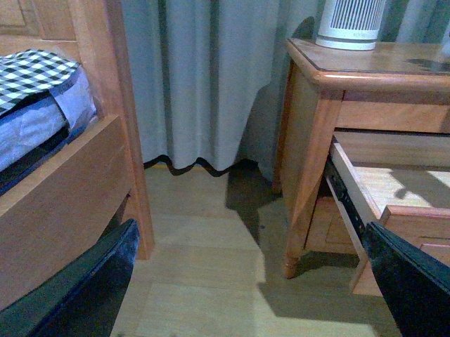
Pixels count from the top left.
gripper has to go right for the nightstand at x=316, y=127?

yes

In the approach direction, what's the distance between the fingertips and the nightstand at x=316, y=127? Tell me briefly.

The approach depth from the fingertips to the nightstand at x=316, y=127 is about 35.9 centimeters.

